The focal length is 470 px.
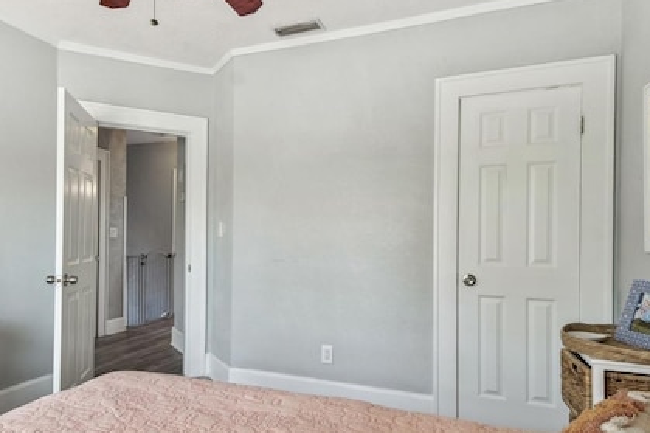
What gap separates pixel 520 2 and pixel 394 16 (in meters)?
0.68

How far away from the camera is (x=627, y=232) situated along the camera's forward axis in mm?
2470

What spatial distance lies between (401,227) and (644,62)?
1387 mm

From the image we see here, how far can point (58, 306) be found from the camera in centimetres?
242

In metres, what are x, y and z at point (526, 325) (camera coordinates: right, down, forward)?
(1.10, 0.61, 2.71)

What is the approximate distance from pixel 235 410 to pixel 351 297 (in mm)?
1749

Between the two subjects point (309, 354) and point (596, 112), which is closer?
point (596, 112)

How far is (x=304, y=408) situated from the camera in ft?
4.69

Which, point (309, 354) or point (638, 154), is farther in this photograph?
point (309, 354)

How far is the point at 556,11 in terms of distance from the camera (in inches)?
109

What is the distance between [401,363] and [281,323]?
0.84 meters

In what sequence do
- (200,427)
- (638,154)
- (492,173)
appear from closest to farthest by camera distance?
(200,427), (638,154), (492,173)

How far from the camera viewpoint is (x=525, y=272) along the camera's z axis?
2722 mm

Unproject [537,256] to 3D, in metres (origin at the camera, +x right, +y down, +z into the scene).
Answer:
(1.14, 0.23, 2.71)

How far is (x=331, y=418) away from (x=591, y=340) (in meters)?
1.13

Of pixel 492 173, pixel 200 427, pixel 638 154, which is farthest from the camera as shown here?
pixel 492 173

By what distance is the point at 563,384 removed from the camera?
6.69 ft

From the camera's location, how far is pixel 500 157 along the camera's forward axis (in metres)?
2.79

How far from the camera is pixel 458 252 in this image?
2.84 m

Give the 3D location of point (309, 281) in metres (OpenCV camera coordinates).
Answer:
(-0.12, 0.45, 3.17)

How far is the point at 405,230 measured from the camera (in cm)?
297

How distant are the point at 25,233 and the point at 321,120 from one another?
2.09 meters
